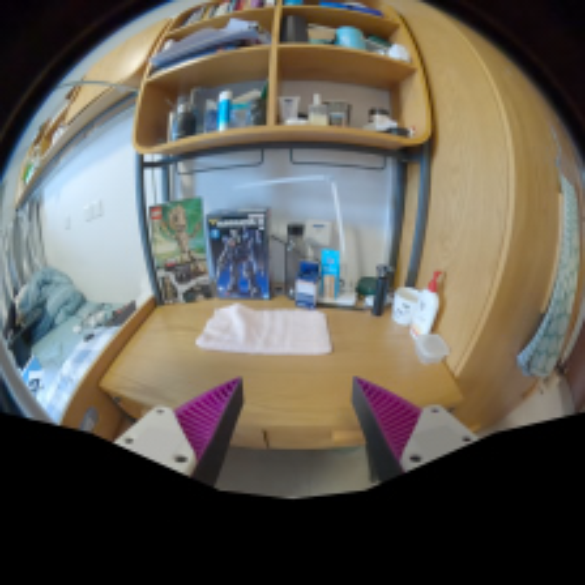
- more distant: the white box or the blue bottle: the blue bottle
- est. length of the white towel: 346 millimetres
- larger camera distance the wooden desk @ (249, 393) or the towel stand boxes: the towel stand boxes
